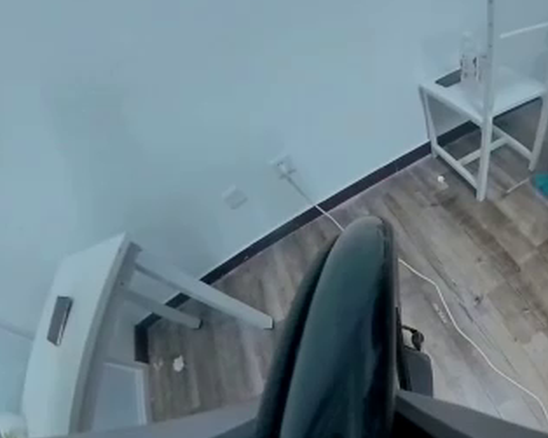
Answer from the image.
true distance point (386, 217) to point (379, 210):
5.9cm
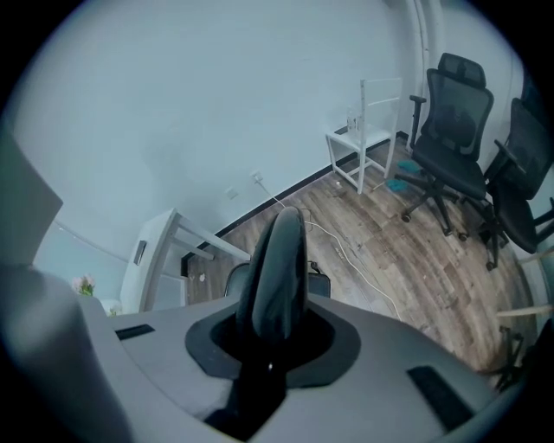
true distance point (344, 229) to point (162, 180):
145.7cm
